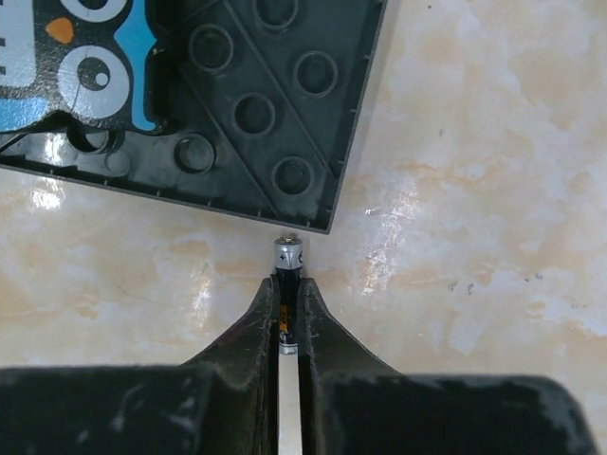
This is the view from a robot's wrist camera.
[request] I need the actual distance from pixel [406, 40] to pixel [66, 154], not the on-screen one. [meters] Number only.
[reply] 0.116
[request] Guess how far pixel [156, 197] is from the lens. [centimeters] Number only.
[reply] 12.8
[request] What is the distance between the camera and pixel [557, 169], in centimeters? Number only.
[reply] 15.1
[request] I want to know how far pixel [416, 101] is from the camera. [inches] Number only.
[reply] 5.6
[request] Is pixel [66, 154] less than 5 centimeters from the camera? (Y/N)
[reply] N.
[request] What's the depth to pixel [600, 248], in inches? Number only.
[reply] 6.3
